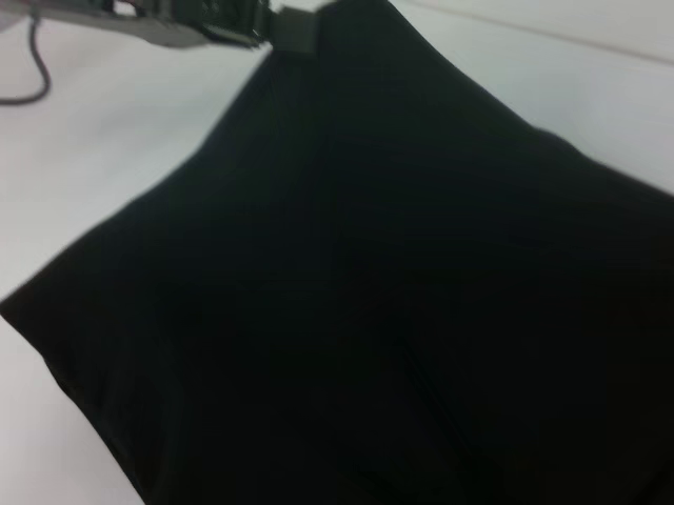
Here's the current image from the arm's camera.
(1) How far do you reckon the pale desk @ column 116, row 138 is from the black shirt @ column 400, row 285, in inches? Reply in plain English.
Solution: The Euclidean distance from the pale desk @ column 116, row 138 to the black shirt @ column 400, row 285 measures 9.8 in.
(2) camera to the black shirt @ column 400, row 285 distance pls
Measure in inches. Reply in plain English.
Solution: The z-distance from the camera to the black shirt @ column 400, row 285 is 11.1 in.
(3) For this image, is the pale desk @ column 116, row 138 less than 8 in away from the camera?
Solution: No
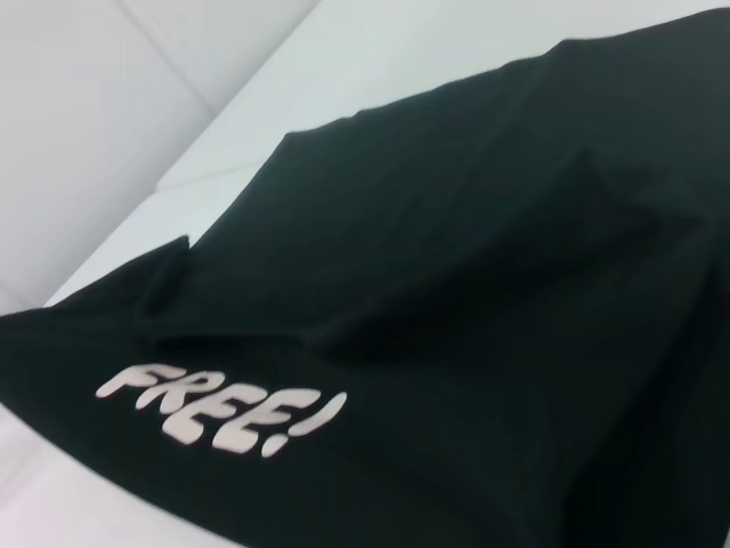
(4) How far do you reckon the shirt @ column 457, row 263 is from the spot at pixel column 710, row 159, in inches? Reply in plain English.
Solution: The Euclidean distance from the shirt @ column 457, row 263 to the spot at pixel column 710, row 159 measures 5.1 in.
(5) camera to the spot at pixel column 116, row 110 distance pls
Measure in inches. Reply in plain English.
Solution: The z-distance from the camera to the spot at pixel column 116, row 110 is 37.8 in.
(6) For this image, is the shirt @ column 457, row 263 less than 40 in away from the camera?
Solution: Yes
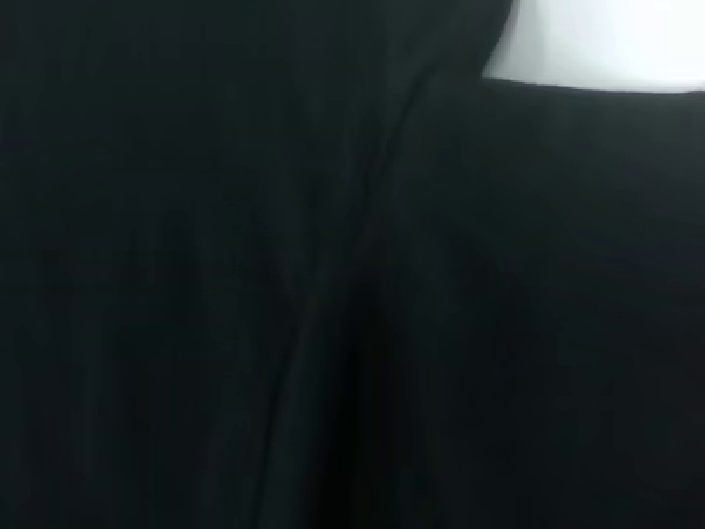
(7) How far do you reckon the spot at pixel column 147, row 259 is from the spot at pixel column 243, row 514, in inches? Reply in plain English.
Solution: The Euclidean distance from the spot at pixel column 147, row 259 to the spot at pixel column 243, row 514 measures 2.9 in.
(8) camera to the spot at pixel column 636, row 72 distance pls
Measure in inches. Reply in plain English.
Solution: The z-distance from the camera to the spot at pixel column 636, row 72 is 9.8 in.
(9) For this image, is the spot at pixel column 93, row 219 less than 7 in away from the camera?
Solution: No
